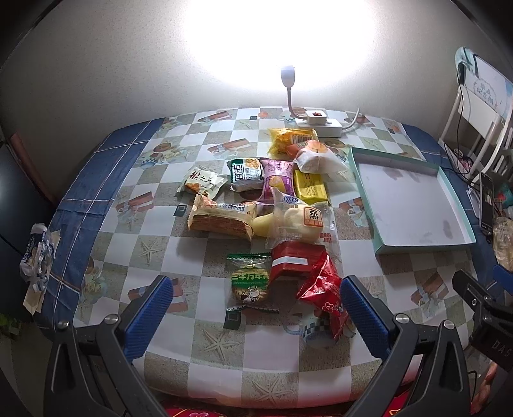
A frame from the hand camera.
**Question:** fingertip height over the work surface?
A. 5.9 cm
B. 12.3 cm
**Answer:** B

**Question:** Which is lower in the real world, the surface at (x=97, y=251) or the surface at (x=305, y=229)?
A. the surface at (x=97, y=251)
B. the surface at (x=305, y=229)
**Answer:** A

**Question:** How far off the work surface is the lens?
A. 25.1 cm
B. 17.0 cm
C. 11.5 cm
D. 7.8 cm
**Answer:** A

